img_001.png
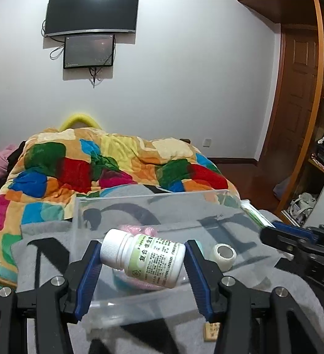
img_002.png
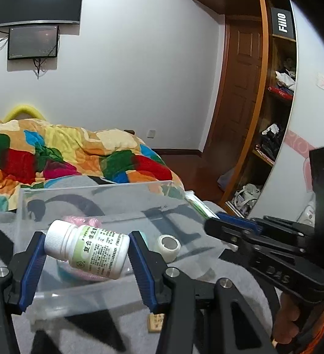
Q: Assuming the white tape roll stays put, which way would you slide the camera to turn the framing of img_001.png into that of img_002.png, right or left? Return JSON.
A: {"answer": "right"}
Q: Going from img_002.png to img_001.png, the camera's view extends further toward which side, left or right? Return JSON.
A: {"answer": "left"}
